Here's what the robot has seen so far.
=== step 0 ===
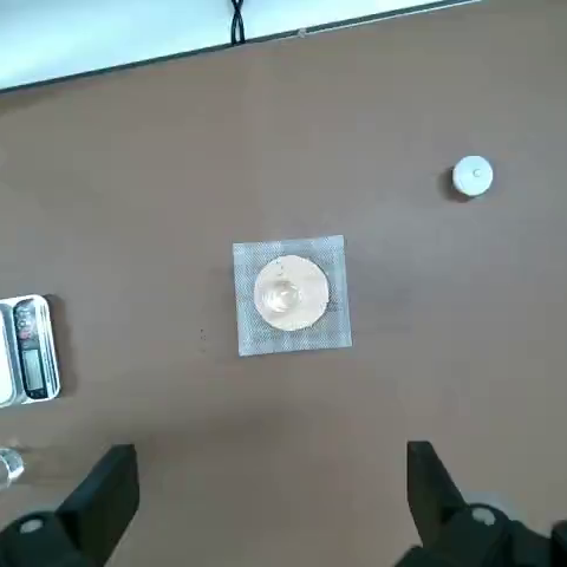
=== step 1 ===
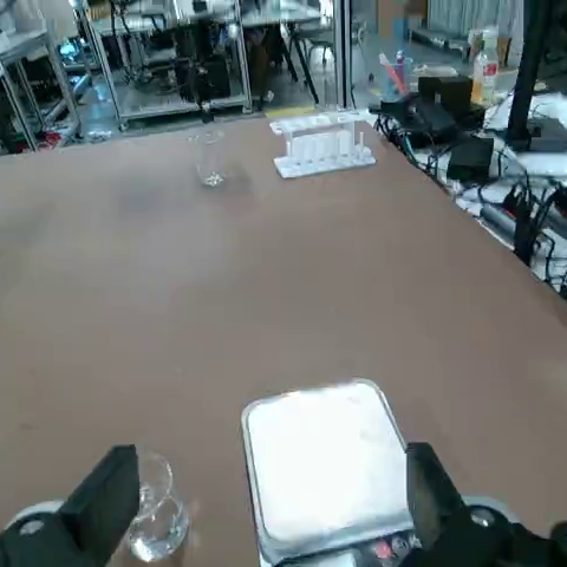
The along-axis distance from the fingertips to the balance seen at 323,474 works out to 22 centimetres.
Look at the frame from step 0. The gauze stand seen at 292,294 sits 35 centimetres from the gripper's fingertips.
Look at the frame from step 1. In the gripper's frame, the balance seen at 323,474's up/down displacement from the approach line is 14 centimetres down.
